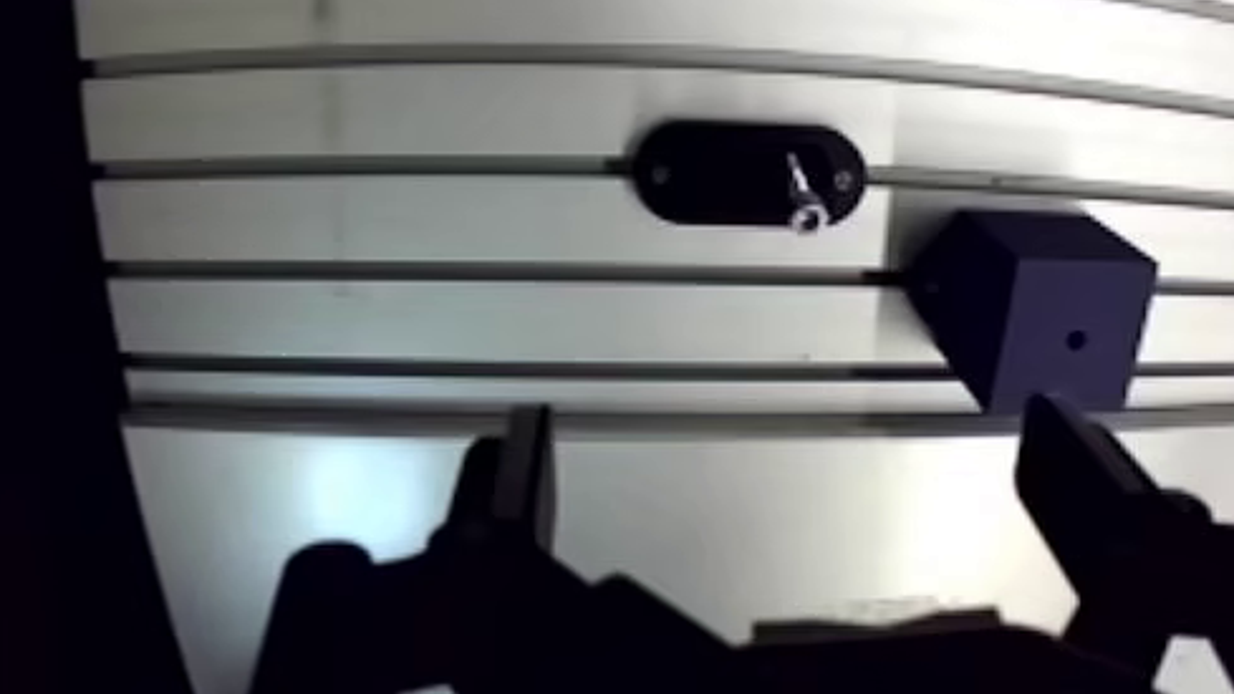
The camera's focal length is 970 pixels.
Q: Length of the black oval holder (longest side)?
A: About 107 mm.
Q: Tell me if the black oval holder would slide into a 20 mm opening without touching the sides. Return a boolean.
A: False
Q: What depth would a depth sensor at the camera report for the silver bolt?
A: About 390 mm.
